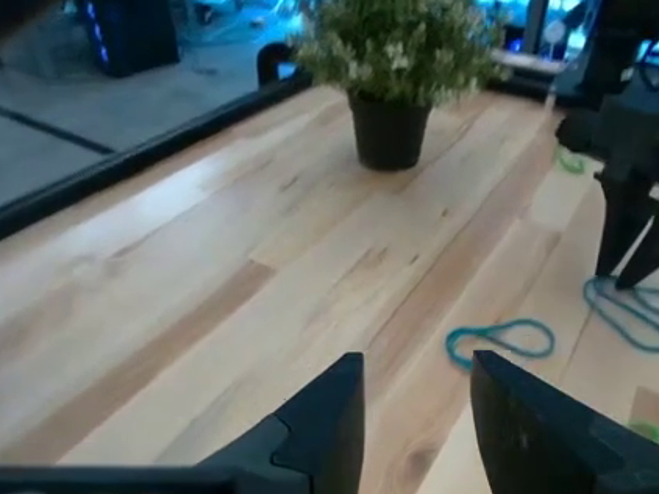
Query: fingertips to the potted plant under 30 inches? Return a boolean.
Result: True
